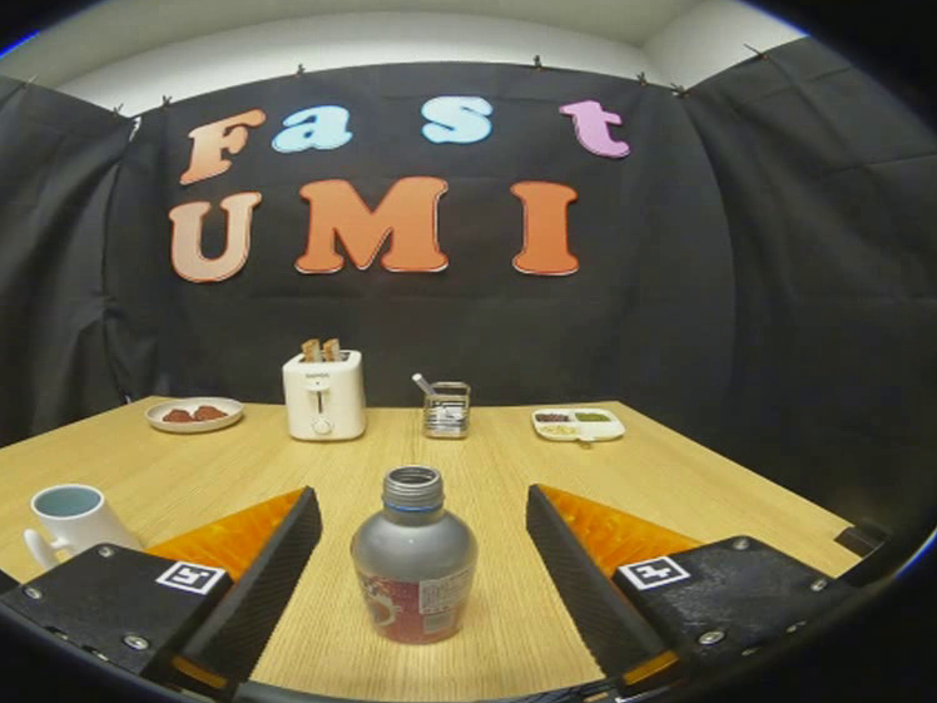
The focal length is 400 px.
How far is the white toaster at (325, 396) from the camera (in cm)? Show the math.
Real size ≈ 15.0 cm
Opposite edges: (284, 400), (363, 393)
Apparent size = √((363 - 284)² + (400 - 393)²) = 79 px
Depth = focal length × real size / apparent size = 400 × 15.0 / 79 = 75.9 cm
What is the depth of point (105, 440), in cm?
64.0
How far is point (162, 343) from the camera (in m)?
1.041
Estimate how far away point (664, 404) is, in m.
0.955
